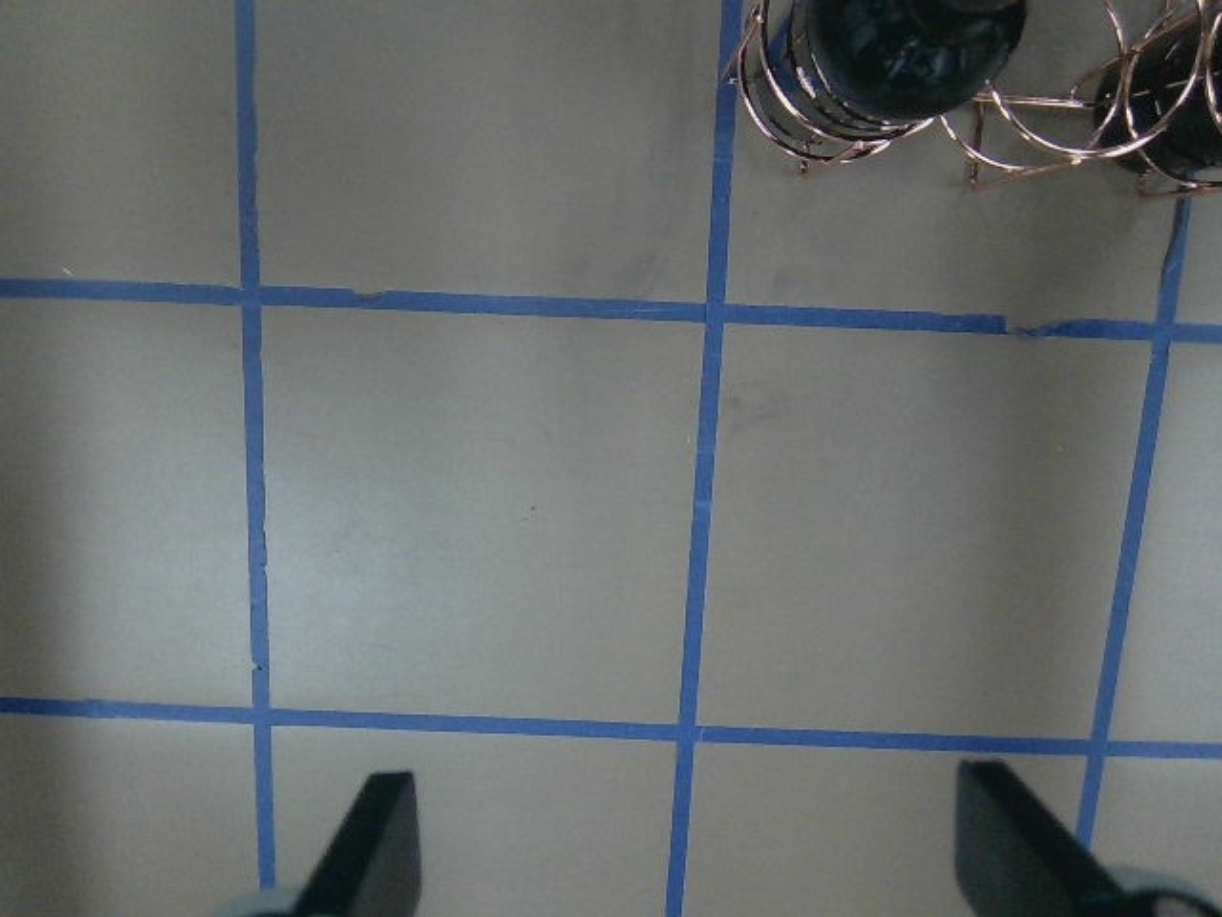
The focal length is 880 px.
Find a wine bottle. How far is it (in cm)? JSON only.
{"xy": [898, 58], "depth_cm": 27.9}
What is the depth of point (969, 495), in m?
0.481
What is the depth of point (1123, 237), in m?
0.455
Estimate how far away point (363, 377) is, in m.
0.471
